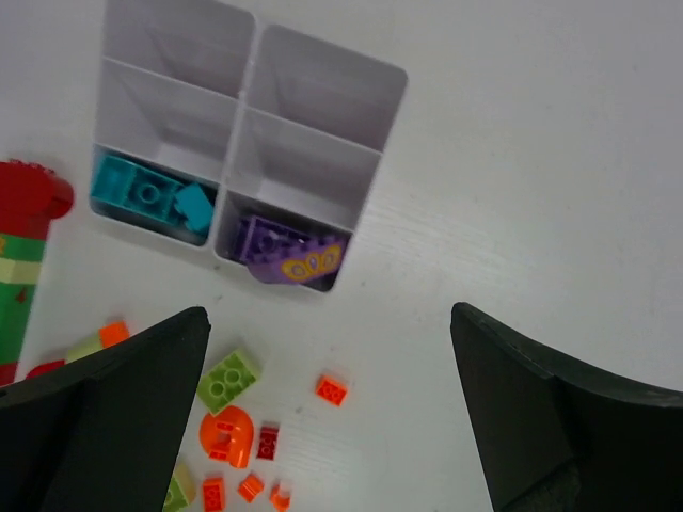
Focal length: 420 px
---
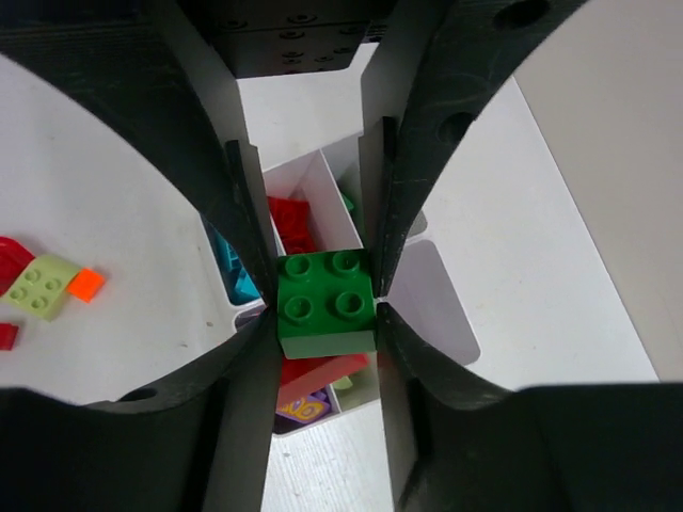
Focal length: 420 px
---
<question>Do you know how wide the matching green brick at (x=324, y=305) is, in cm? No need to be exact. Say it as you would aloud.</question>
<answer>three centimetres</answer>
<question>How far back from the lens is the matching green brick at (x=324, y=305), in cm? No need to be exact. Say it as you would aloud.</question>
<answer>fourteen centimetres</answer>
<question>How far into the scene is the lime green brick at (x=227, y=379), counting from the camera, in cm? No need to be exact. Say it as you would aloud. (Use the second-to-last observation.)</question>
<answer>thirty-five centimetres</answer>
